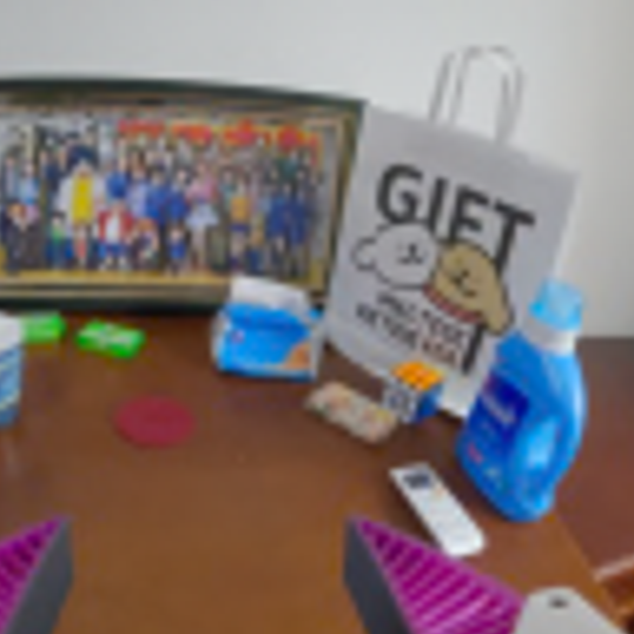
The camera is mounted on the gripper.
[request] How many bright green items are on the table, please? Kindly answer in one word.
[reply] Two
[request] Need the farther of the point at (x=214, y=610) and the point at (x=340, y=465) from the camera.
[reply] point at (x=340, y=465)
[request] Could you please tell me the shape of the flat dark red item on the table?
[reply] Round, like a disc
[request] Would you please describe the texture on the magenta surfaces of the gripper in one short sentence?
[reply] The magenta surfaces have a row of parallel ridges.
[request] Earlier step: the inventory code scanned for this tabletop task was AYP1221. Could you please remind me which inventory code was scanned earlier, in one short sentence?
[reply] The inventory code scanned earlier was AYP1221.
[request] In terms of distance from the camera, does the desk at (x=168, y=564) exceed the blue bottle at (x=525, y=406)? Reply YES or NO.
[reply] NO
